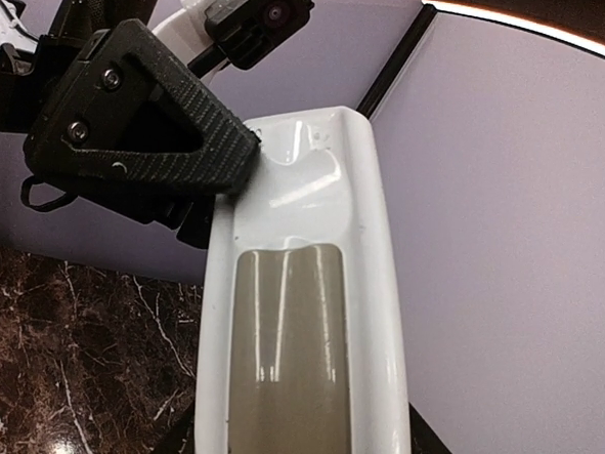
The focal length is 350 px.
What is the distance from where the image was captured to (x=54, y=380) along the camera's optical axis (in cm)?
39.3

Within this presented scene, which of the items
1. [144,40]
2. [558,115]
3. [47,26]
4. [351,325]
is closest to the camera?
[351,325]

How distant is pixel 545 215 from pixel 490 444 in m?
0.42

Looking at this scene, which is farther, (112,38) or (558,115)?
(558,115)

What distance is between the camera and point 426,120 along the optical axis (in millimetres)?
755

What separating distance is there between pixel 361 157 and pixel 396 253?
26.15 inches

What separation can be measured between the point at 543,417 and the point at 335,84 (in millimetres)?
825

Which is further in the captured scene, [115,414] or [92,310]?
[92,310]

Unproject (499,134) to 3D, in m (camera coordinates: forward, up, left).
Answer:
(0.620, 0.188, -0.399)

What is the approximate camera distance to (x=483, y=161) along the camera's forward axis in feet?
2.08

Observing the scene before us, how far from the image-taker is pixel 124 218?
0.70m

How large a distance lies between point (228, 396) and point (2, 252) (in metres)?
0.72

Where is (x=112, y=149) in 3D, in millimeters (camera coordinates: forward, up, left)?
(100, 25, 62)

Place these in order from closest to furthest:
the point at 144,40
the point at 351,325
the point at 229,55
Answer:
1. the point at 351,325
2. the point at 144,40
3. the point at 229,55

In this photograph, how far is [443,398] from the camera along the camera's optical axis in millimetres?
565

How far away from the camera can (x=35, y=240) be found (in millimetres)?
597

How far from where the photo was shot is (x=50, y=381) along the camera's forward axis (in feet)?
1.27

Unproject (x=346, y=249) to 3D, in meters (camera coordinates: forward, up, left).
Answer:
(0.081, -0.005, -0.010)

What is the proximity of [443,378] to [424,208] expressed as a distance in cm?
34.7

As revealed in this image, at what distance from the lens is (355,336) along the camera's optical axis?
0.234 feet

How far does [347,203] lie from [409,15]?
0.94 m

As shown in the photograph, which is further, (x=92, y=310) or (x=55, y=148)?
(x=92, y=310)

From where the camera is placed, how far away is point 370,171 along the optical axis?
3.64 inches
